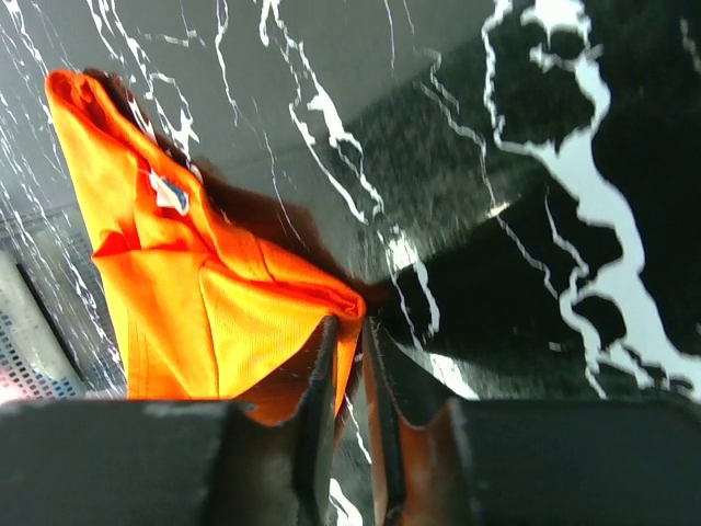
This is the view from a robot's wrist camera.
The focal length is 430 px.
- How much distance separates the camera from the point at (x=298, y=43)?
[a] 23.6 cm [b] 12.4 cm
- b
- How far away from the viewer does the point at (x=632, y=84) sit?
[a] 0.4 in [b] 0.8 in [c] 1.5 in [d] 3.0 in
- d
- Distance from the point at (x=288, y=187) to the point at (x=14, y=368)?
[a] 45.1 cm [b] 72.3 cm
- b
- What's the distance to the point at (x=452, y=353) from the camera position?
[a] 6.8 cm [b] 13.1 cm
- b
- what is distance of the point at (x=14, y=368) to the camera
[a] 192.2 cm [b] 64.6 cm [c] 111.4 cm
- b
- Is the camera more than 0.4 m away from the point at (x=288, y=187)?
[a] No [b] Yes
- a
